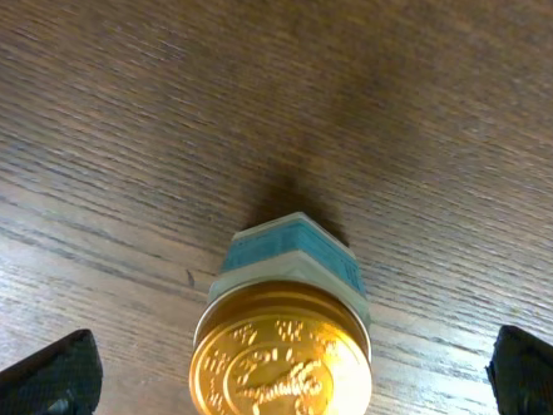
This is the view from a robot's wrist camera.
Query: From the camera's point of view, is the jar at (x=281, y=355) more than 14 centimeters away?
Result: No
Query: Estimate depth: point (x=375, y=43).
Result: Roughly 11 centimeters
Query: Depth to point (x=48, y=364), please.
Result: Roughly 8 centimeters
